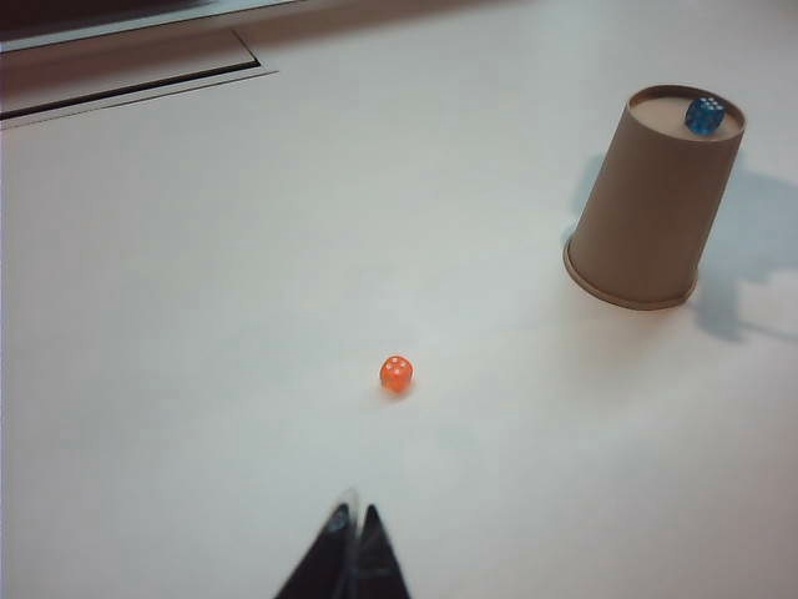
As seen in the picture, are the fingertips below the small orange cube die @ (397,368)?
Yes.

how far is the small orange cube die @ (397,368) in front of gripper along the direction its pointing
14.6 centimeters.

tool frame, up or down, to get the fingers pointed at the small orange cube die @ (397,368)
Down.

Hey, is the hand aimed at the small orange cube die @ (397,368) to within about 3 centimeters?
No.

